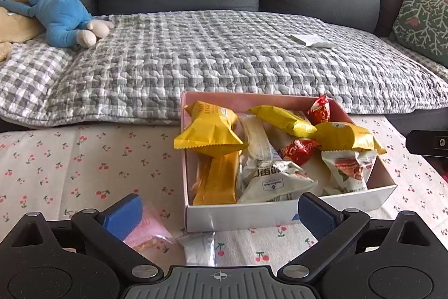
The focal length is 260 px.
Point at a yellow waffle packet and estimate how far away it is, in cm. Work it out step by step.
Pixel: (279, 117)
Edges: (258, 106), (314, 135)
Apparent span = √((314 − 258)² + (135 − 106)²) = 63 px
Real span ≈ 8.6 cm
Distance = focal length × real span ÷ apparent span = 260 × 8.6 ÷ 63 = 35.5 cm
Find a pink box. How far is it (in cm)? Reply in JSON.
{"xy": [200, 218], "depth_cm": 23.1}
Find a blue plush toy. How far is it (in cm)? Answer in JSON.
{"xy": [68, 21], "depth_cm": 52.6}
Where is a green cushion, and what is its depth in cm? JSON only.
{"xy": [421, 23], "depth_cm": 77.6}
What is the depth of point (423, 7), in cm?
76.8
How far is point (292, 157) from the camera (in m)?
0.307
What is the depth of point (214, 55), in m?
0.454
